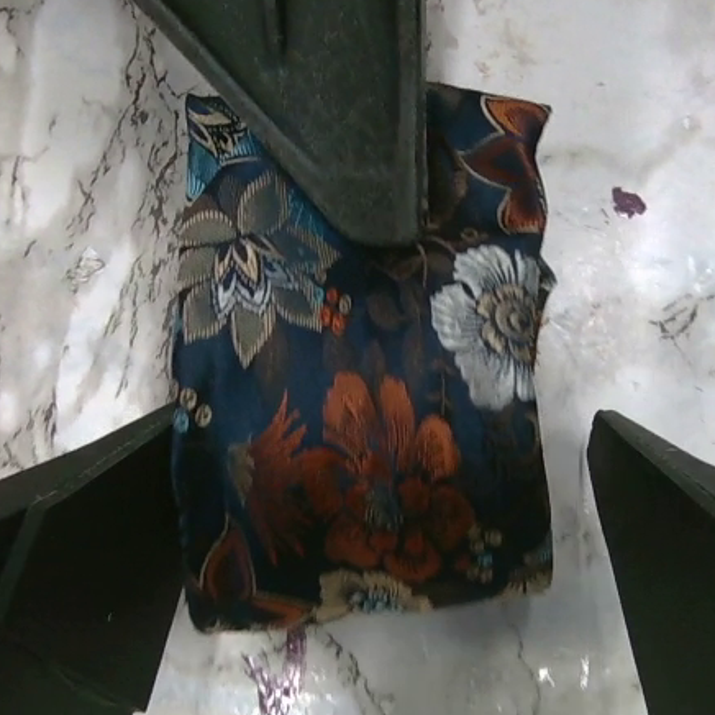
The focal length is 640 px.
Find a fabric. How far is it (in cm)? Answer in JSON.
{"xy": [358, 450], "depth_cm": 9.7}
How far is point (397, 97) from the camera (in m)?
0.102
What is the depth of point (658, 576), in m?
0.103
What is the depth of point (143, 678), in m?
0.110
